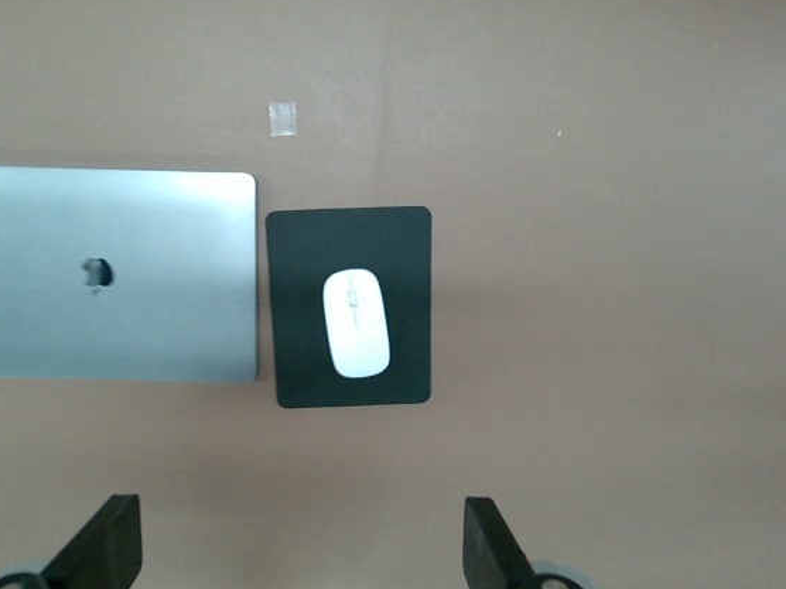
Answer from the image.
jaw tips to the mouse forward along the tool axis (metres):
0.376
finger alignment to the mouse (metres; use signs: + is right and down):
+0.025, -0.032
